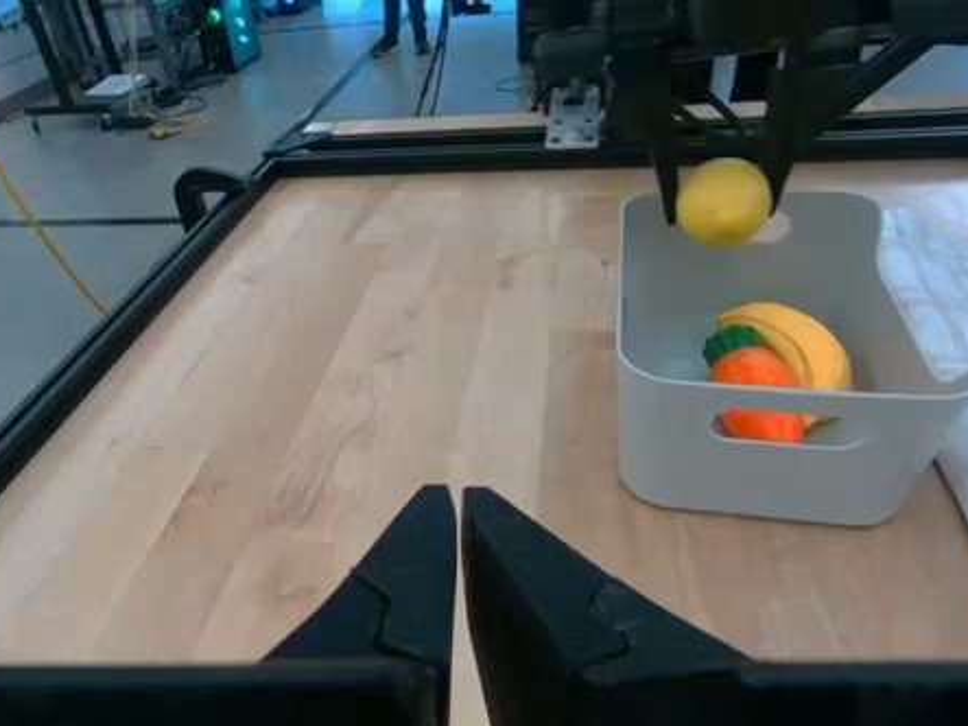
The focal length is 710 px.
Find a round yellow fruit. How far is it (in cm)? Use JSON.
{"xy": [724, 197], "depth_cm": 34.8}
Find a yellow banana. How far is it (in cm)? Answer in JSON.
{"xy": [807, 346], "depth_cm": 37.3}
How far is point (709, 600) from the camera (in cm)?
30.4
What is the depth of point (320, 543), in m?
0.36
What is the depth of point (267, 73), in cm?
512.1
